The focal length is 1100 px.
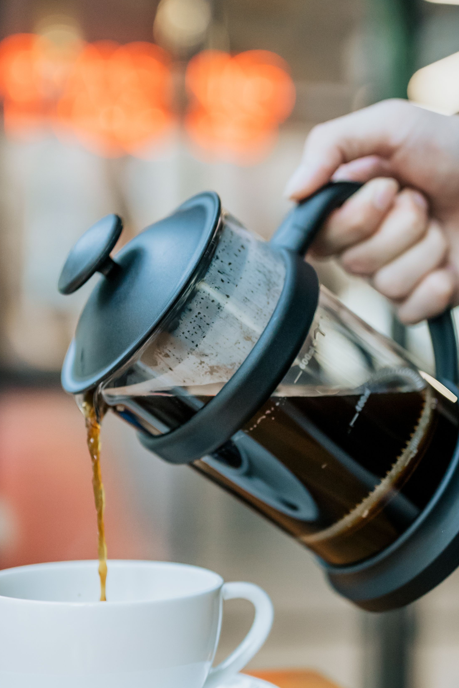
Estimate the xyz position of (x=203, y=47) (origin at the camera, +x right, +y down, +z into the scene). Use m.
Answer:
(-0.07, -0.74, 2.76)

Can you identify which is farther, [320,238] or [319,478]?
[320,238]

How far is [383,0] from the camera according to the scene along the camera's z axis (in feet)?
9.35

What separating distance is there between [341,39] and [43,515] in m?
1.43

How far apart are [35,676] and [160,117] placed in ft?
7.74

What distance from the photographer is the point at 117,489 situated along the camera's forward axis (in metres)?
2.63

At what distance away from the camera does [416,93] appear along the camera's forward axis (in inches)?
112

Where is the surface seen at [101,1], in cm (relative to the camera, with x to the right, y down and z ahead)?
(-31, -84, 269)

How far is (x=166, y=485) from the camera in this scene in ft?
8.75

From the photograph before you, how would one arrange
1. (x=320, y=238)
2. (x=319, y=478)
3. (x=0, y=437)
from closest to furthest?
(x=319, y=478), (x=320, y=238), (x=0, y=437)

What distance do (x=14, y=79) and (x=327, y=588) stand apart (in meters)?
1.41

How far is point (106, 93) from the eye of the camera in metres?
2.69

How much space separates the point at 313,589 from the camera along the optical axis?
2727 millimetres

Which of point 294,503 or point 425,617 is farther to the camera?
point 425,617

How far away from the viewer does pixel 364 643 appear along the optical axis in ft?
9.00

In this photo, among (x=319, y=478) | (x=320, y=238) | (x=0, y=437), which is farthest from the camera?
(x=0, y=437)

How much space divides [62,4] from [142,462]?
1128mm

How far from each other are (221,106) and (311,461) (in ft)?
7.49

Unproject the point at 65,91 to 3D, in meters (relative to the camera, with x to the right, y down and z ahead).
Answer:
(-0.40, -0.61, 2.67)

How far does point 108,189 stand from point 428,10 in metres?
0.96

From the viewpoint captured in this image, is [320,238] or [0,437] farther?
[0,437]

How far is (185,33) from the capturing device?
108 inches

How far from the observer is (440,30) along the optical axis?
2860mm
